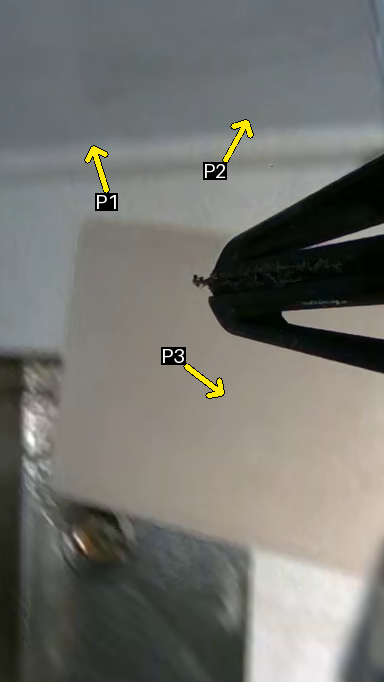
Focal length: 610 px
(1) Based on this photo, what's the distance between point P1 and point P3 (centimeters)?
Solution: 22.0
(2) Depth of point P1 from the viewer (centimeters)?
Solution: 48.6
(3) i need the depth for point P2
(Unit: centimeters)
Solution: 40.7
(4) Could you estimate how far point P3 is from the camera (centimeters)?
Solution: 50.9
